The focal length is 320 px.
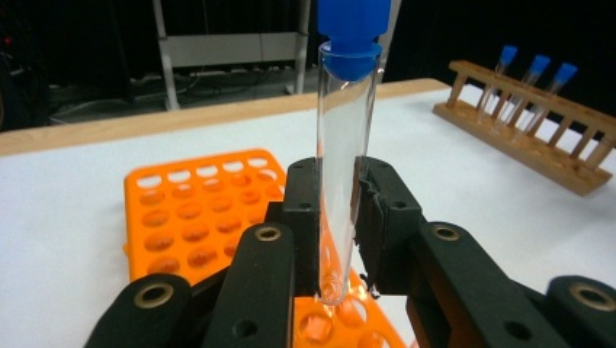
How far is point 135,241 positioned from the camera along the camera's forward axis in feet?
0.656

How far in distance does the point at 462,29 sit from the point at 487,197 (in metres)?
1.072

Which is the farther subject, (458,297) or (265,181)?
(265,181)

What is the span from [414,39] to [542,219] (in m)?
1.276

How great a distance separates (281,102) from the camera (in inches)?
21.66

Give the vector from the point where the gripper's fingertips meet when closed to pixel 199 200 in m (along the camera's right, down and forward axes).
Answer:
(-0.091, 0.012, 0.124)

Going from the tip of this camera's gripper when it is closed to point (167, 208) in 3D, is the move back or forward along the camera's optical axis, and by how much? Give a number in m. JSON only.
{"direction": "forward", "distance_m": 0.114}

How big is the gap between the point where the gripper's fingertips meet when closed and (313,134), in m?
0.324

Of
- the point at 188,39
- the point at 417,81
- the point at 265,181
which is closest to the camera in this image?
the point at 265,181

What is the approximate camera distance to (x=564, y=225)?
331 mm

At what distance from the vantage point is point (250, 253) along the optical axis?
0.217 ft

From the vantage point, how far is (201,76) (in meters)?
2.120

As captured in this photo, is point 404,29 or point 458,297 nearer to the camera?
point 458,297

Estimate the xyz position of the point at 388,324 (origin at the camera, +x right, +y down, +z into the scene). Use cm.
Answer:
(4.5, 8.3, 17.4)

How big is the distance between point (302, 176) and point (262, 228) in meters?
0.026

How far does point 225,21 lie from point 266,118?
1.709m

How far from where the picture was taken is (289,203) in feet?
0.267

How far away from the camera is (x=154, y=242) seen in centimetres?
20.2

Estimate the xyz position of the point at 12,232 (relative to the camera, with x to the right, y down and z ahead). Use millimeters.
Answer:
(-239, 47, 254)

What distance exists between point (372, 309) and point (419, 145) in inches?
12.05

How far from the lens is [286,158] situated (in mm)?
378

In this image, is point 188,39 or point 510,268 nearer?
point 510,268

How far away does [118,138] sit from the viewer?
1.335 feet

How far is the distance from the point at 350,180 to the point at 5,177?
376mm

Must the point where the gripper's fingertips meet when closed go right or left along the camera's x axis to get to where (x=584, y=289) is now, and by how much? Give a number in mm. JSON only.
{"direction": "right", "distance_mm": 41}

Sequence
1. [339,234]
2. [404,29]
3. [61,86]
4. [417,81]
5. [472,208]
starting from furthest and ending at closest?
[61,86] → [404,29] → [417,81] → [472,208] → [339,234]

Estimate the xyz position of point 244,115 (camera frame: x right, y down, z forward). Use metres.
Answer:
(-0.100, -0.094, 0.496)
